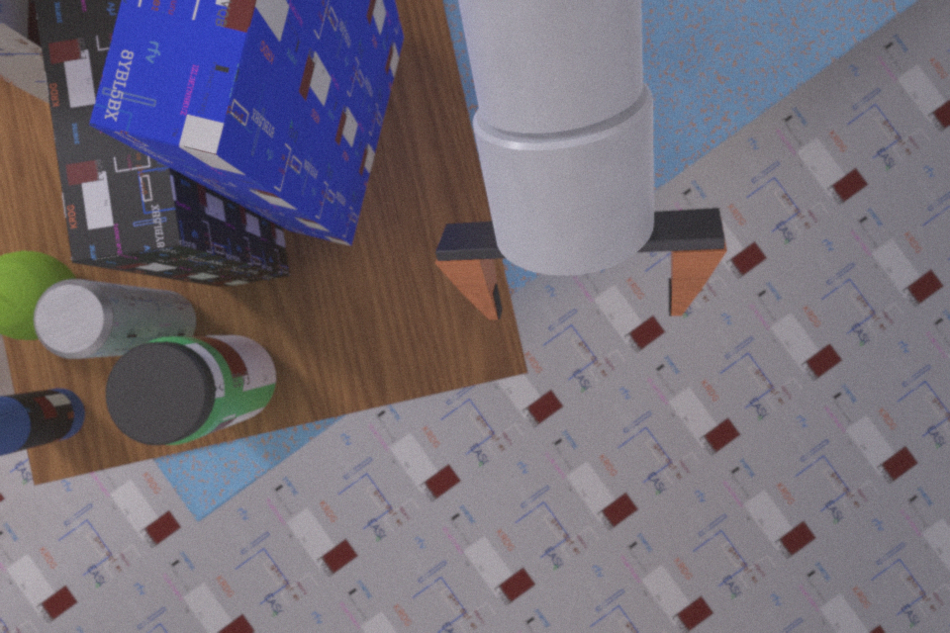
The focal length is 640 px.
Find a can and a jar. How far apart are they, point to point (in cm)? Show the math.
Can: at (108, 317), depth: about 42.2 cm
Jar: at (188, 387), depth: about 41.5 cm
Difference in the image plane: about 7.2 cm
Depth difference = 42.2 - 41.5 = 0.7 cm
Straight-line distance = sqrt(difference in the image plane^2 + depth difference^2) = sqrt(7.2^2 + 0.7^2) = 7.2 cm
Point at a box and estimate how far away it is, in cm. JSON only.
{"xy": [257, 100], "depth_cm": 29.3}
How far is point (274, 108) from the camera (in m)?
0.314
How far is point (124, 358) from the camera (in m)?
0.415
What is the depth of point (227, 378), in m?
0.442
